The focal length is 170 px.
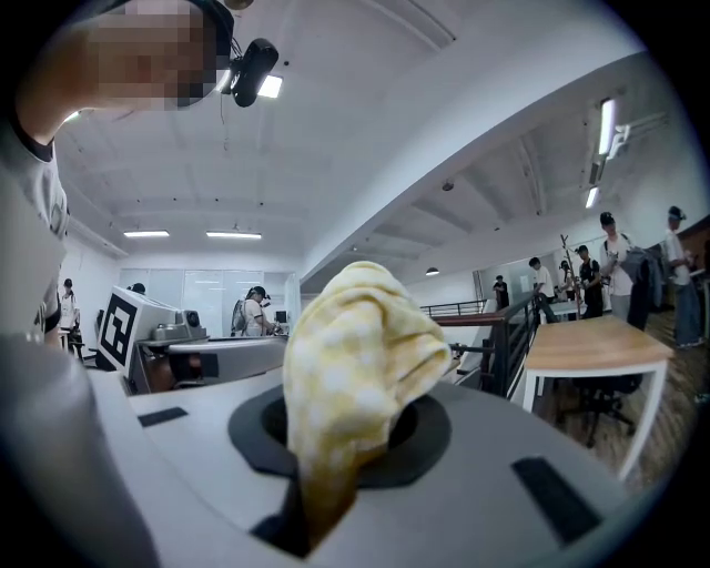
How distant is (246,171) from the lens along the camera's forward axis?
2220 millimetres

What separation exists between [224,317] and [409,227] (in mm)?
5419

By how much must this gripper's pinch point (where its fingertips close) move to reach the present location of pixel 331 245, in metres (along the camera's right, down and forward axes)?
(-0.282, -0.657, 2.562)

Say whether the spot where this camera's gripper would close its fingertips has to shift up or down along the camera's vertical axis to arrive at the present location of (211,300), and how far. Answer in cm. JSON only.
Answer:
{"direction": "down", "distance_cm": 35.6}

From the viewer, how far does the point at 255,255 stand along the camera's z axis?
3.871m

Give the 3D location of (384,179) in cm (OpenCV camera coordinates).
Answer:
(36.3, -106.3, 153.8)

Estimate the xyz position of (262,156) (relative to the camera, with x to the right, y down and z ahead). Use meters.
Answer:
(-1.307, -1.907, 2.016)

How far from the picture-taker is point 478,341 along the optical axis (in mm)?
3501

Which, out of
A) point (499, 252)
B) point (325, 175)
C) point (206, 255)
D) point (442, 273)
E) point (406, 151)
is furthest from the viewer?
point (442, 273)

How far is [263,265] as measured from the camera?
394.9 cm

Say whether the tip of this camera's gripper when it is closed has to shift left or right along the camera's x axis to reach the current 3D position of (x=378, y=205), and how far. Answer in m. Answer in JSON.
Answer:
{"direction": "right", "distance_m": 0.314}

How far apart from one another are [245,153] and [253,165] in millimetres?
264

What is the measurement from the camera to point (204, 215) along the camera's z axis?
2.944 m

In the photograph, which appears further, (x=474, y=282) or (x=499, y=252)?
(x=474, y=282)

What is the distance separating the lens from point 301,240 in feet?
14.358

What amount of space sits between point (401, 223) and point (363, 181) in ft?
8.976

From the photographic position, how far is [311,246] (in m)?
3.630

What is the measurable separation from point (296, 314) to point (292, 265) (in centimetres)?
127.6

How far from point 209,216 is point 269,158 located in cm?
221.8

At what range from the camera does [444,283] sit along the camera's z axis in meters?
5.778

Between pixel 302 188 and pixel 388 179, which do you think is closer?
pixel 388 179

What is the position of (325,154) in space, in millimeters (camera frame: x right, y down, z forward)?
(-352, -1941, 2163)

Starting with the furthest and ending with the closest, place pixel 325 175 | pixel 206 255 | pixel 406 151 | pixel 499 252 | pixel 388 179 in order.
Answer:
pixel 499 252 → pixel 206 255 → pixel 325 175 → pixel 388 179 → pixel 406 151

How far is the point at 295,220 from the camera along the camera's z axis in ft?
11.918

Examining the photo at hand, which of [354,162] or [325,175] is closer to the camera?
[354,162]

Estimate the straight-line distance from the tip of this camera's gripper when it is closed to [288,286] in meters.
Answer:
4.672

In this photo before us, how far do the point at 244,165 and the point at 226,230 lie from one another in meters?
2.176
